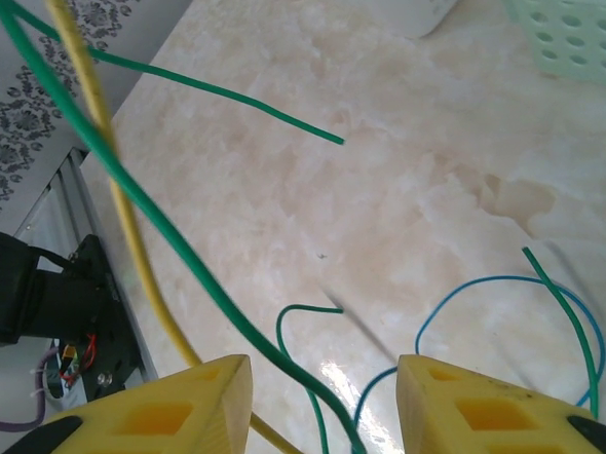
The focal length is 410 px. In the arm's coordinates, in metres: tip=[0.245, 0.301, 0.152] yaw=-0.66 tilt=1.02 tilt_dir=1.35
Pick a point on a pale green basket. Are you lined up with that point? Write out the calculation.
Pale green basket: pixel (583, 20)
Going straight down, the gripper lands at: (485, 390)
Gap right in the image ≈ 0.080 m
Gap up in the image ≈ 0.142 m
Image right, in the arm's axes = (cos(yaw), sin(yaw)) = (cos(-0.66), sin(-0.66)) = (0.790, -0.613)
Image up, in the arm's axes = (-sin(yaw), cos(yaw)) = (0.613, 0.790)
Move = gap right × image right + gap up × image up = 0.080 × (0.790, -0.613) + 0.142 × (0.613, 0.790) = (0.150, 0.063) m
Target = tip + move = (0.245, 0.301) + (0.150, 0.063) = (0.395, 0.364) m
Distance to move = √(0.150² + 0.063²) = 0.163 m
Lined up (within 0.02 m)? 0.163 ≥ 0.02, so no
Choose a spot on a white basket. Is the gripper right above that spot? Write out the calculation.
White basket: pixel (410, 1)
Going straight down, the gripper lands at: (485, 390)
Gap right in the image ≈ 0.006 m (measured in the arm's xy plane; from this camera angle, the point appears left of the landing spot)
Gap up in the image ≈ 0.217 m
Image right, in the arm's axes = (cos(yaw), sin(yaw)) = (cos(-0.66), sin(-0.66)) = (0.790, -0.613)
Image up, in the arm's axes = (-sin(yaw), cos(yaw)) = (0.613, 0.790)
Move = gap right × image right + gap up × image up = 0.006 × (0.790, -0.613) + 0.217 × (0.613, 0.790) = (0.138, 0.168) m
Target = tip + move = (0.245, 0.301) + (0.138, 0.168) = (0.383, 0.469) m
Distance to move = √(0.138² + 0.168²) = 0.217 m
Lined up (within 0.02 m)? 0.217 ≥ 0.02, so no
